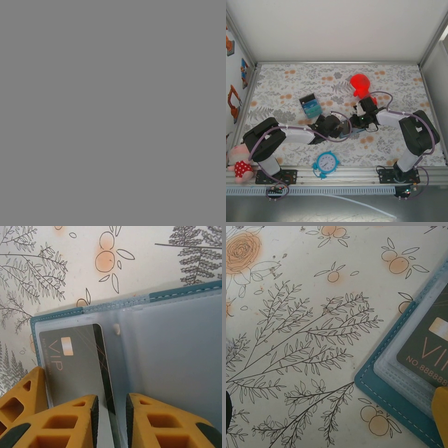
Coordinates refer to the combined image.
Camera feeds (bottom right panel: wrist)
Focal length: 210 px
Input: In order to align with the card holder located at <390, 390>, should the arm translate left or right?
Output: right
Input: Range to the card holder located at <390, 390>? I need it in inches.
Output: 4.3
